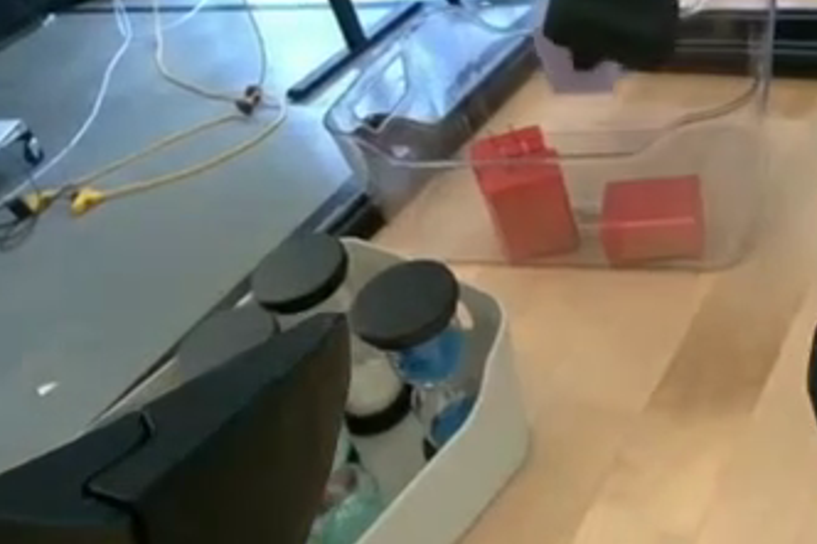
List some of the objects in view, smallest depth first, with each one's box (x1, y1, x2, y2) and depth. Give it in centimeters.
1. jar with black lid: [352, 261, 477, 458], 32.8 cm
2. red block: [600, 175, 706, 266], 43.9 cm
3. red block: [470, 128, 581, 261], 45.6 cm

